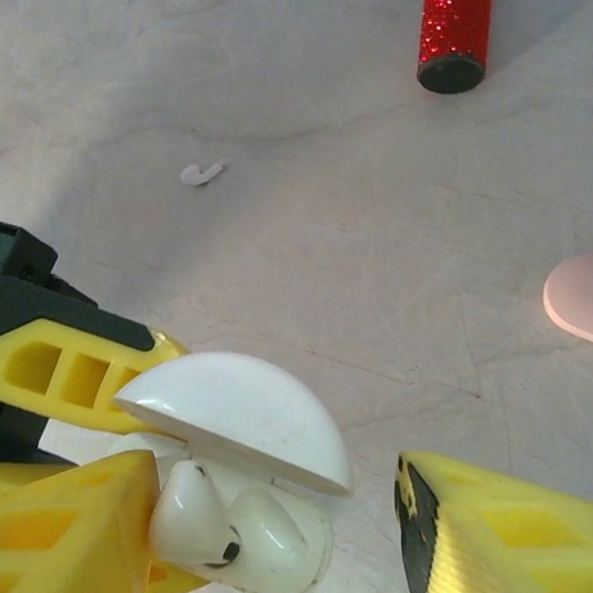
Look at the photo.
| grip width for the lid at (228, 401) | 1.9 centimetres |
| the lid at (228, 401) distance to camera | 8.8 centimetres |
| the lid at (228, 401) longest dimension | 3.8 centimetres |
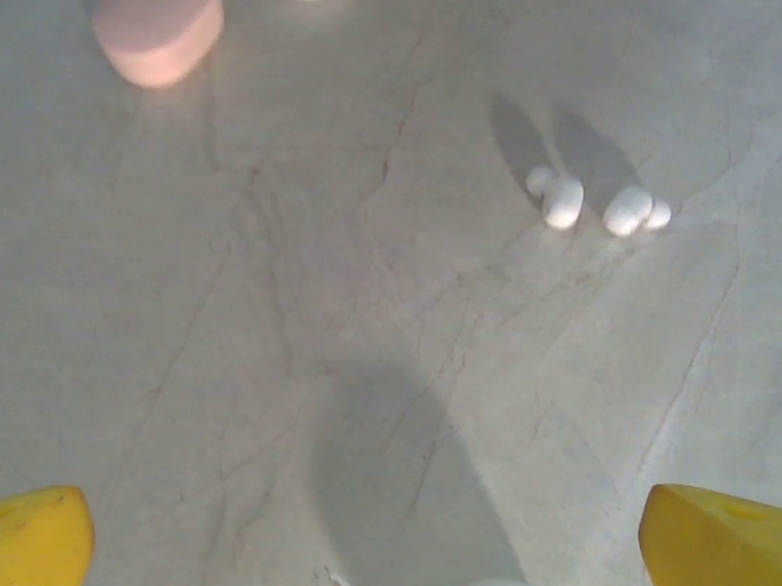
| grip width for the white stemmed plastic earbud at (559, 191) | 2.4 centimetres |
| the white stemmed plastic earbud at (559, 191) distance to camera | 21.7 centimetres |
